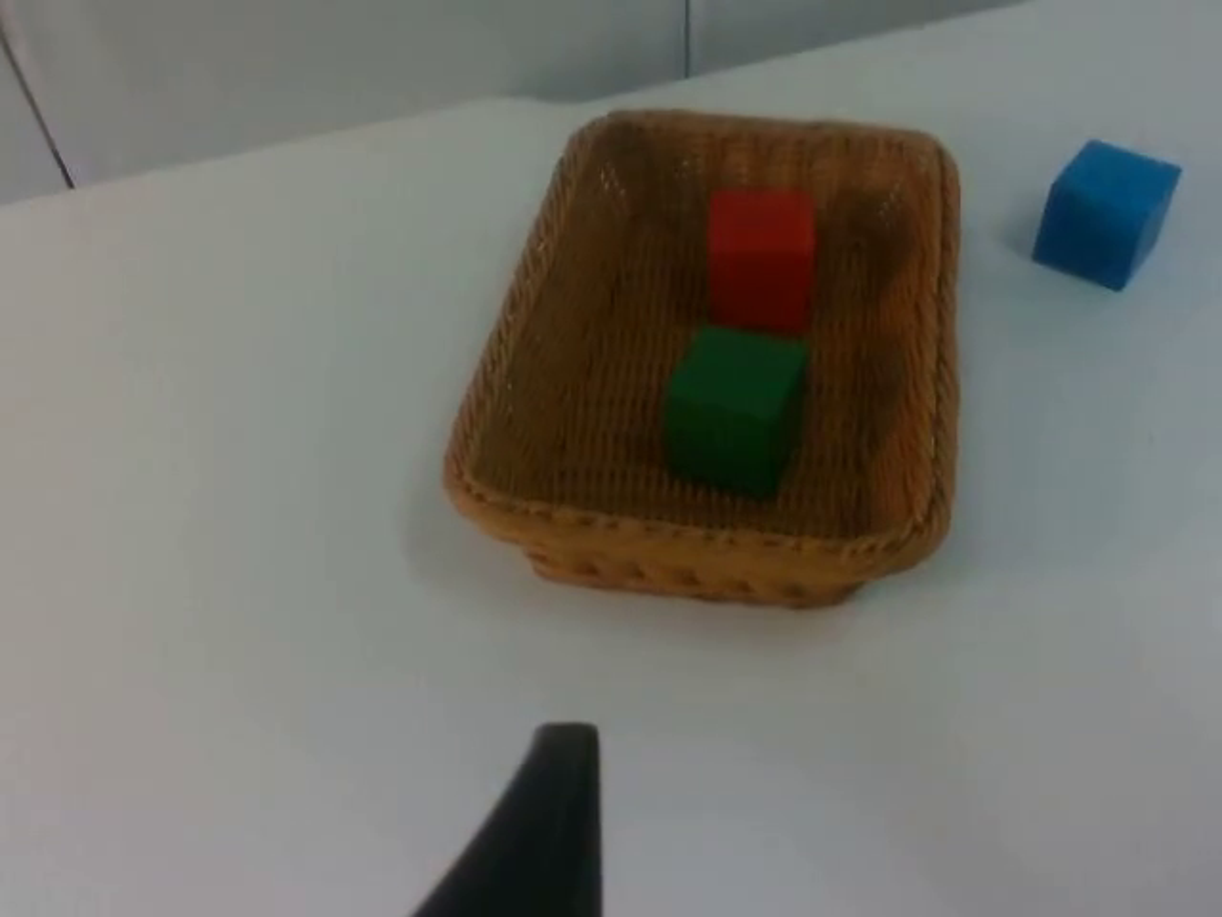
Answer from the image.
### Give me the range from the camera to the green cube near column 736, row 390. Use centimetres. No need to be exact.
48 centimetres.

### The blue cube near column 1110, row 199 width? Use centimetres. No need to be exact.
6 centimetres.

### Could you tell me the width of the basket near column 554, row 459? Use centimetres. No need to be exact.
19 centimetres.

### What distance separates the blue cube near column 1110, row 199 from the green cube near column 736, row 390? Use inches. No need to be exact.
9 inches.

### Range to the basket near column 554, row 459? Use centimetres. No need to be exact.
52 centimetres.

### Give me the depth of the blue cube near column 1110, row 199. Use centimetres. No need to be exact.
58 centimetres.

